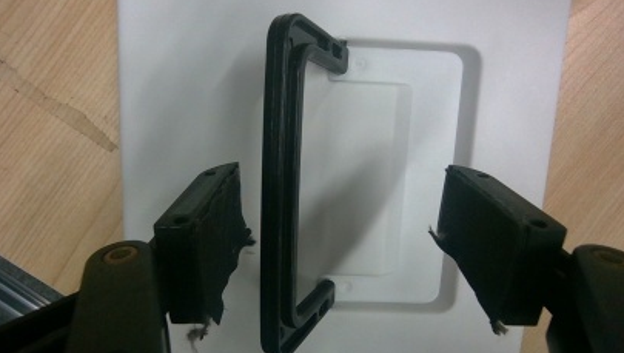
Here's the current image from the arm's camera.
Input: Which one is closer to the lens, the surface at (493, 259) or the surface at (587, 99), in this image?
Output: the surface at (493, 259)
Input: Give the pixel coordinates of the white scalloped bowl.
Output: no white scalloped bowl in this image
